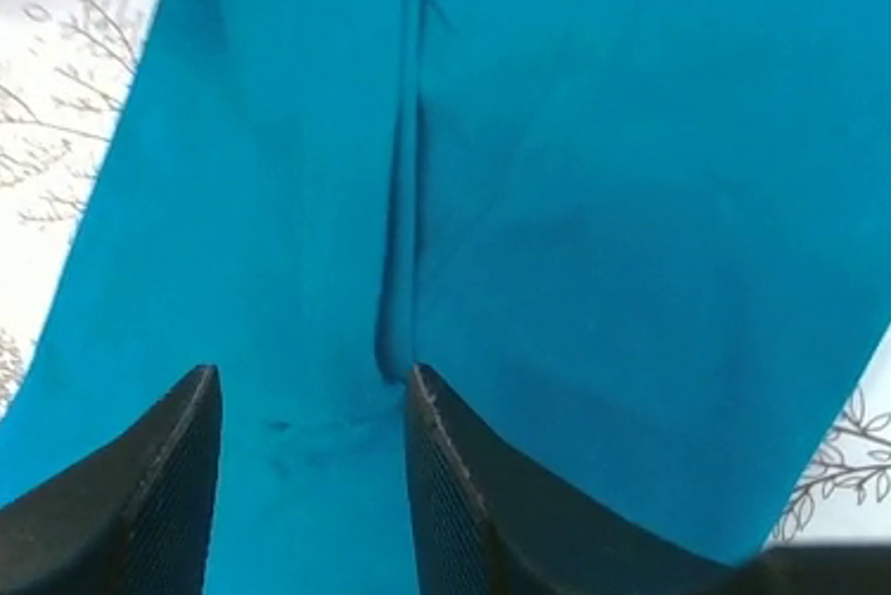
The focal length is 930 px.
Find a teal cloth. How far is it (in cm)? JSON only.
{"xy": [605, 20], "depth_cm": 21.7}
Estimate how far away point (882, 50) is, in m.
0.193
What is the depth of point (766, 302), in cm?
20.1
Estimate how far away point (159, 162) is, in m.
0.269
